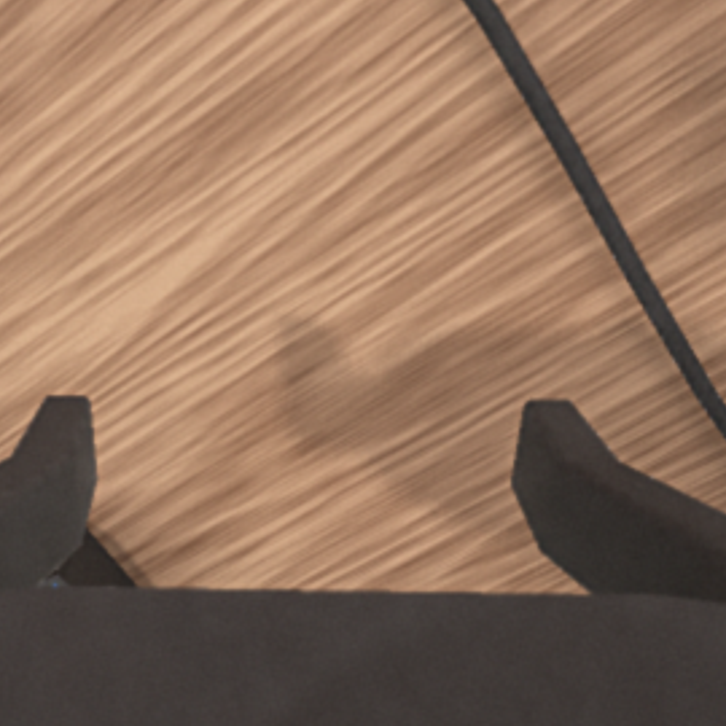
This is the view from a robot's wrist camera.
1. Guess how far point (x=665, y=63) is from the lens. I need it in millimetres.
200 mm
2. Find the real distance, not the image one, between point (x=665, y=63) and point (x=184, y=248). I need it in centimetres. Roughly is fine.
12 cm
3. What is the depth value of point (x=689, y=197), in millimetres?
218 mm
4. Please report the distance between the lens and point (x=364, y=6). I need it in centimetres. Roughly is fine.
18 cm
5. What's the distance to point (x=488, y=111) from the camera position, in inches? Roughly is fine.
8 in
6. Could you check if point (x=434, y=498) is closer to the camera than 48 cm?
yep
